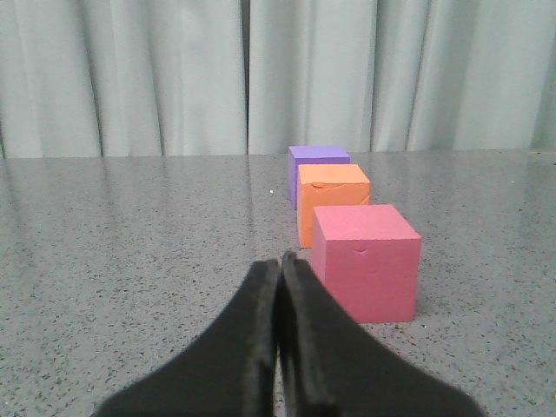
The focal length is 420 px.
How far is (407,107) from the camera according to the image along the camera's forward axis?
2.376ft

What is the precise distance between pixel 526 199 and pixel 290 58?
0.398 meters

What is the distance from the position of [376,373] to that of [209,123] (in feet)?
2.187

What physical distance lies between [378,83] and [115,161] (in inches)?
17.73

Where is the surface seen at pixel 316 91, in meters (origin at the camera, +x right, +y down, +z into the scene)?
(0.063, -0.161, 0.704)

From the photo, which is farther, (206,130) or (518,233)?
(206,130)

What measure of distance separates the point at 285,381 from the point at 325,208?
21.4 centimetres

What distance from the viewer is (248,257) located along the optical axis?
36.6 centimetres

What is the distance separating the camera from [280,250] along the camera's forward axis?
0.378 m

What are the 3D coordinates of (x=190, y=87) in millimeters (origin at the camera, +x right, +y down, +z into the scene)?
(-141, -164, 685)

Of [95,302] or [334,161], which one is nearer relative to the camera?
[95,302]

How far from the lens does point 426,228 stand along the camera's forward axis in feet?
1.382

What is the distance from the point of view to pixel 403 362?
0.229 feet

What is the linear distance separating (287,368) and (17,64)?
727 millimetres

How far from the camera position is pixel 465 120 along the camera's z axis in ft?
2.429

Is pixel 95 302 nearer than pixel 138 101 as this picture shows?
Yes

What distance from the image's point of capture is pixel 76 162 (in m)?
0.677

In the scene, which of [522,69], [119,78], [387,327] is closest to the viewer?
[387,327]

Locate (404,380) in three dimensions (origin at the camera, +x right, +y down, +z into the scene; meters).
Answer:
(0.019, 0.029, 0.064)

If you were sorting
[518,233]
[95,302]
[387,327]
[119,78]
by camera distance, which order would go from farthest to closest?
[119,78] → [518,233] → [95,302] → [387,327]

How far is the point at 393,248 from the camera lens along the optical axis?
26.1 cm

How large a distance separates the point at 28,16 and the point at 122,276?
0.491m

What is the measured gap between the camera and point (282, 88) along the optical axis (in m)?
0.700
